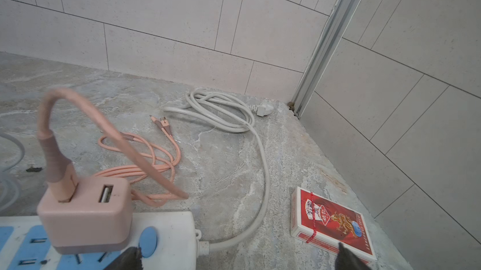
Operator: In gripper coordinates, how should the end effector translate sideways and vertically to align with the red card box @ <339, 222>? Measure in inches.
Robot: 4.8 inches to the right, 3.4 inches down
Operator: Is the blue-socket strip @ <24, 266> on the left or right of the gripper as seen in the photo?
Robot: left
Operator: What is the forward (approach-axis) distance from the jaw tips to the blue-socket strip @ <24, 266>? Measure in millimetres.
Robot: 14 millimetres
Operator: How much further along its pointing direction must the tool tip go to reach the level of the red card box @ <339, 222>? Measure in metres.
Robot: 0.102 metres
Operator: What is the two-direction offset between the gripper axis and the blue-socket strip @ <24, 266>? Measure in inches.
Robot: 5.0 inches to the left, 1.0 inches down
